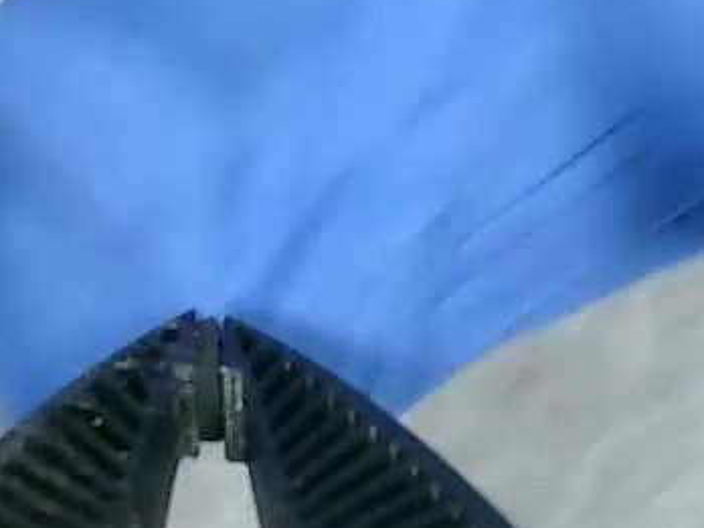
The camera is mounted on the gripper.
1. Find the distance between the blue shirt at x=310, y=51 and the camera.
roughly 15.4 cm
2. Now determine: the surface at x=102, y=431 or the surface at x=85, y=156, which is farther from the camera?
the surface at x=85, y=156
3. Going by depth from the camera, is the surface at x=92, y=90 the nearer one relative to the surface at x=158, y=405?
nope
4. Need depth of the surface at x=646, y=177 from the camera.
roughly 16.9 cm
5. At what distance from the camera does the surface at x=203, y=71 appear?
roughly 15.2 cm
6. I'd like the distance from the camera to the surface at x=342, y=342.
roughly 17.0 cm
